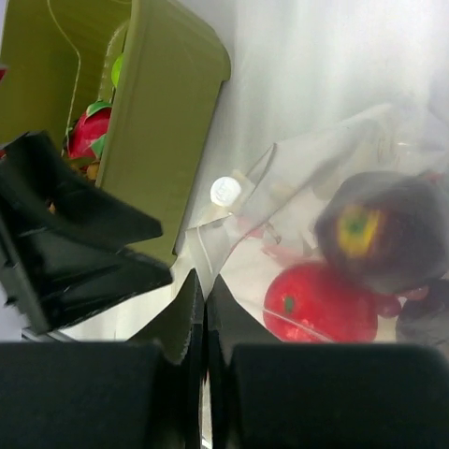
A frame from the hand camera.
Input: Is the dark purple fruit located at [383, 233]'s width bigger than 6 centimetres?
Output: yes
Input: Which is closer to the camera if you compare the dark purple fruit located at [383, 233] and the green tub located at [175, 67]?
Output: the dark purple fruit
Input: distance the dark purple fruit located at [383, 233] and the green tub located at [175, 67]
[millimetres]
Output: 246 millimetres
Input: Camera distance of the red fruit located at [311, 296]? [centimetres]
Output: 27.8 centimetres
